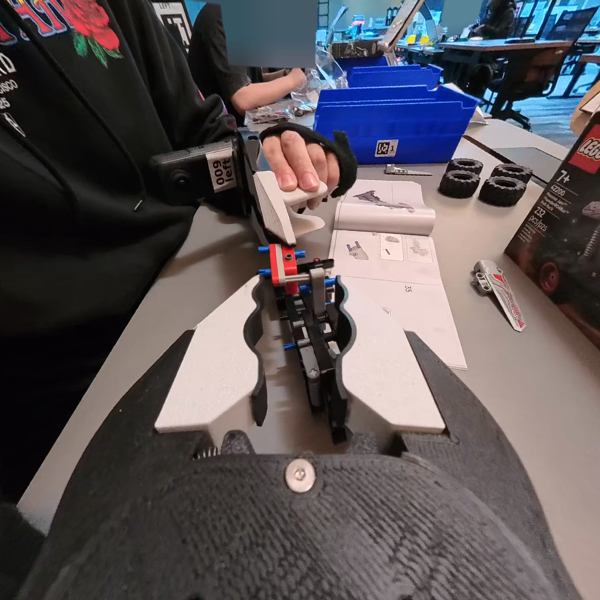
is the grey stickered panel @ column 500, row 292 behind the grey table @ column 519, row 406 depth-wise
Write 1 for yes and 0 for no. 1
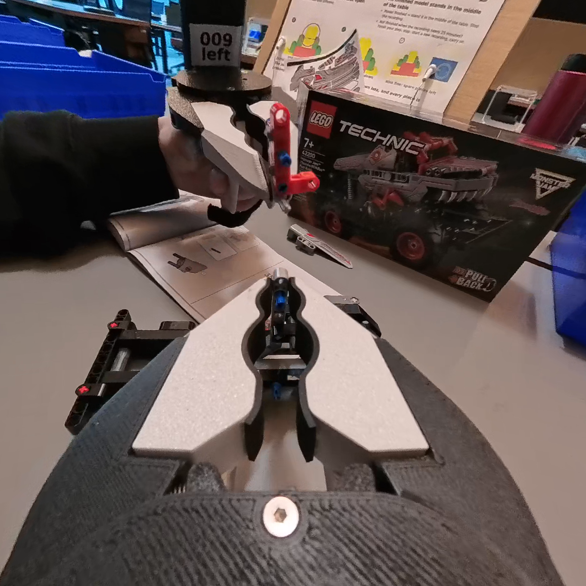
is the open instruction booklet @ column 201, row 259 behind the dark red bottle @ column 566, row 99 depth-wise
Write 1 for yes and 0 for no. 0
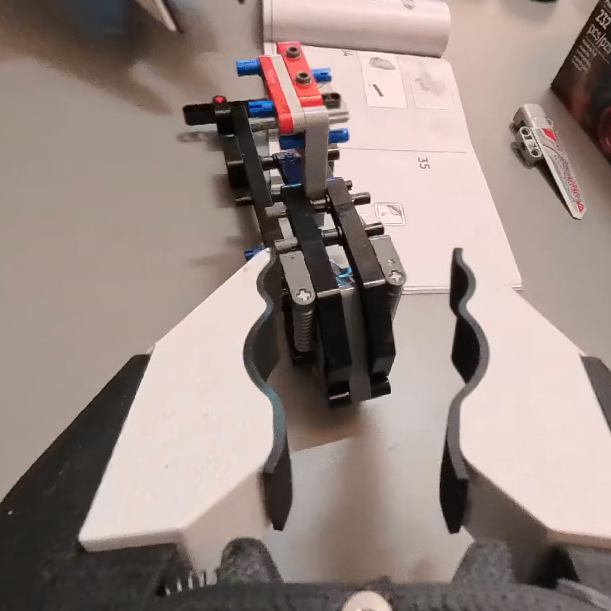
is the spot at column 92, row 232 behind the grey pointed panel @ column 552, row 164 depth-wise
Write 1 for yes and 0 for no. 0
